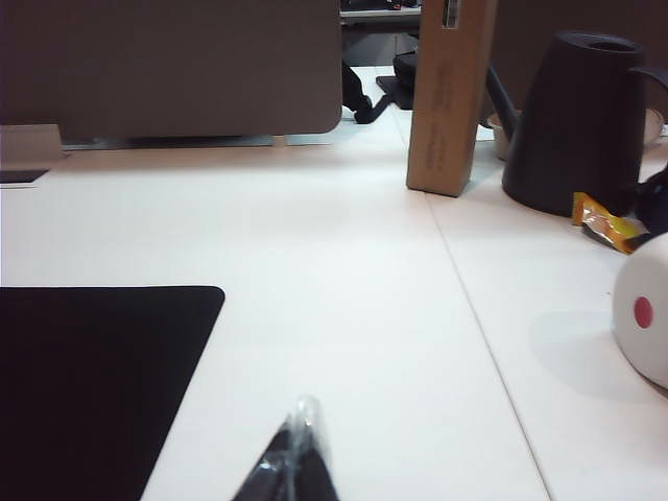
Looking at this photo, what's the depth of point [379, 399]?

From the look of it, point [379, 399] is 11.6in from the camera.

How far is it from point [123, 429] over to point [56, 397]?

The 3D distance between point [123, 429] and point [56, 397] comes to 2.3in.

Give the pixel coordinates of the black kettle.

[573, 119]

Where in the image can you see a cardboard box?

[448, 94]

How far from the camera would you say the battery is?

I can't answer that: there isn't a battery in the photo.

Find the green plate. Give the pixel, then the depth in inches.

I can't tell, because I don't see any green plate.

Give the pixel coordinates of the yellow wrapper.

[605, 223]

